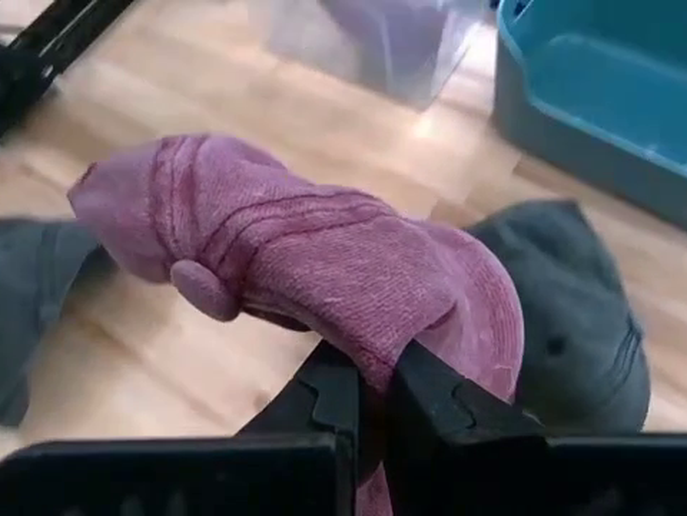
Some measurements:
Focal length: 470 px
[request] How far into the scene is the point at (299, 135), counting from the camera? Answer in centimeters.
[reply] Depth: 47.9 centimeters.
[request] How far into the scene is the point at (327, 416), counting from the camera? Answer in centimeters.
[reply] Depth: 6.2 centimeters.
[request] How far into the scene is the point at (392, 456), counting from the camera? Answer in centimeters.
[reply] Depth: 8.1 centimeters.
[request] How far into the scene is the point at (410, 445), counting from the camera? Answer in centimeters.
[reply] Depth: 7.0 centimeters.
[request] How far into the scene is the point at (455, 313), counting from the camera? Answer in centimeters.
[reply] Depth: 10.0 centimeters.
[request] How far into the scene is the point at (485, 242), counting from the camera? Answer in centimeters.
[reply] Depth: 33.5 centimeters.
